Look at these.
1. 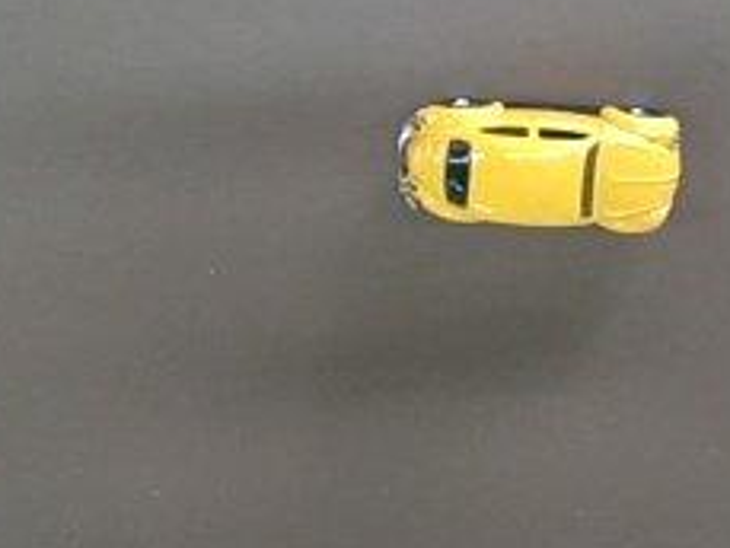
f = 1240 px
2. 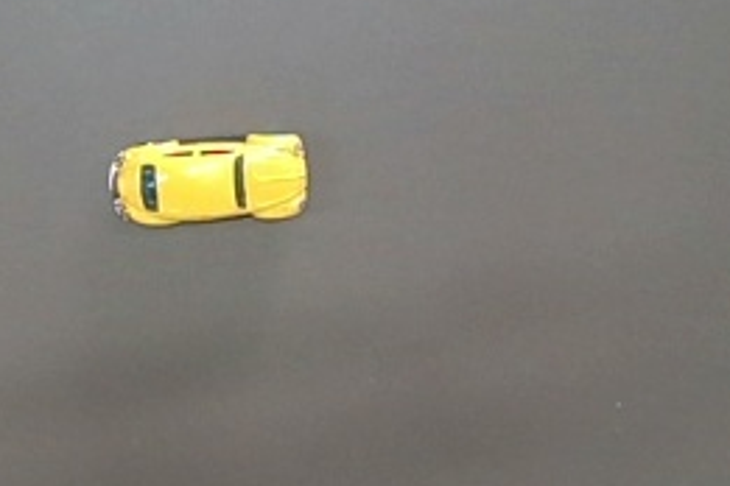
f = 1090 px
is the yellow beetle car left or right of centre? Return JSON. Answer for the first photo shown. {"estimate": "right"}
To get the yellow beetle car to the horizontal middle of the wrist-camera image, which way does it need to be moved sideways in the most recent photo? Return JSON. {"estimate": "right"}
